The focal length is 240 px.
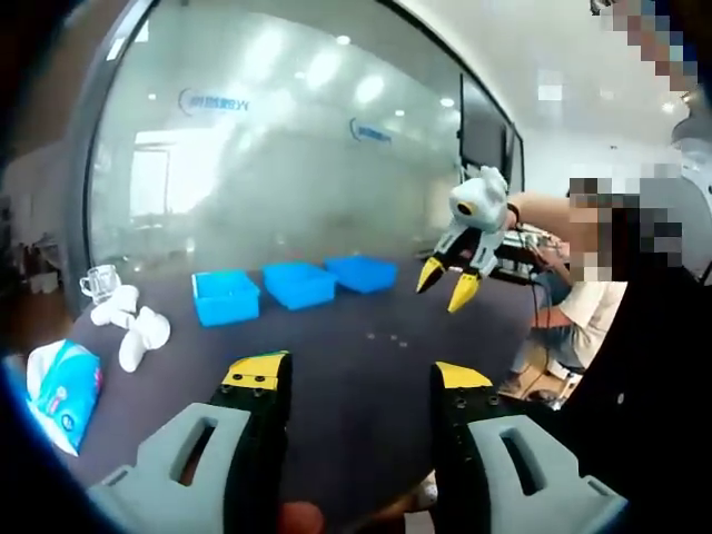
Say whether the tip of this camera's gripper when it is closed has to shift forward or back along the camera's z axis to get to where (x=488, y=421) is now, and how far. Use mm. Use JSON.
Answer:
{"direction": "back", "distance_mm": 68}

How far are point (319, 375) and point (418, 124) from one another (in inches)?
49.18

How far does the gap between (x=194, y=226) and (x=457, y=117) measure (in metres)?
1.673

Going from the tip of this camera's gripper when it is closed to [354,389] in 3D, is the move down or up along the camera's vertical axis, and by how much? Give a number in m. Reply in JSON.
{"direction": "down", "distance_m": 0.096}

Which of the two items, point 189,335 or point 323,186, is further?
point 323,186

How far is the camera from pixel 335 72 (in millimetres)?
717

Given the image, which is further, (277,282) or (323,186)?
(323,186)

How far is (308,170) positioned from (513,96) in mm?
2618

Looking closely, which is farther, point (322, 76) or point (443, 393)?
point (322, 76)

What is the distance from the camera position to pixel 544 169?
2.584 m

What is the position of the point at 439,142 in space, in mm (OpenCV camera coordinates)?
(461, -695, 1250)

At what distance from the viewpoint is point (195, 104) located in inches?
17.49

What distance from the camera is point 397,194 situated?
1085mm

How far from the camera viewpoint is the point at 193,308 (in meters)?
0.371

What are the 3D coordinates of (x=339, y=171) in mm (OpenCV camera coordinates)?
(-89, -327, 849)

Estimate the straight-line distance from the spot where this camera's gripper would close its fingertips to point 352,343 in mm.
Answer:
221

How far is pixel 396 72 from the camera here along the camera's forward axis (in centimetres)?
91.9

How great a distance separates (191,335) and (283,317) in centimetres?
16.8

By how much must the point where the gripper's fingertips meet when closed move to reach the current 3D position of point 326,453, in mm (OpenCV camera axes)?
(-28, 113, 22)

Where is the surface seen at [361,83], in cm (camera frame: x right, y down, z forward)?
(-1.0, -74.3, 80.8)

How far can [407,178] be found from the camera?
111.3 centimetres

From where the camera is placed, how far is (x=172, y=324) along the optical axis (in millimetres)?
299

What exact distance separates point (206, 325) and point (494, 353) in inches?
18.20

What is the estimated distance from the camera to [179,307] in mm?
361

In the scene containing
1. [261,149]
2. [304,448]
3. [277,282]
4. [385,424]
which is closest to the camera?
[304,448]

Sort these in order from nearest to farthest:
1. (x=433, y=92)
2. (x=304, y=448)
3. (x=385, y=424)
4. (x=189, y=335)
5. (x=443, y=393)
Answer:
(x=443, y=393), (x=304, y=448), (x=385, y=424), (x=189, y=335), (x=433, y=92)

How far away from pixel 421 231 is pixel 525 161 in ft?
9.923
